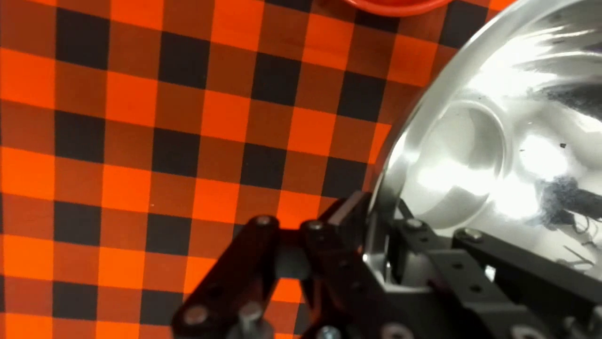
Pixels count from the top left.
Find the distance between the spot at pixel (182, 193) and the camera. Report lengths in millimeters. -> 325
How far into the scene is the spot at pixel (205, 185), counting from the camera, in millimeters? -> 326
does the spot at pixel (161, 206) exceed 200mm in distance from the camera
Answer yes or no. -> yes
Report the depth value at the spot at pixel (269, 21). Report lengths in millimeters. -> 293
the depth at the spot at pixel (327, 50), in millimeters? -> 306
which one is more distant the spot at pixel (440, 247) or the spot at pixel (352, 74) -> spot at pixel (352, 74)
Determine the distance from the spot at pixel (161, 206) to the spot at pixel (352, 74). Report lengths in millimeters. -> 217
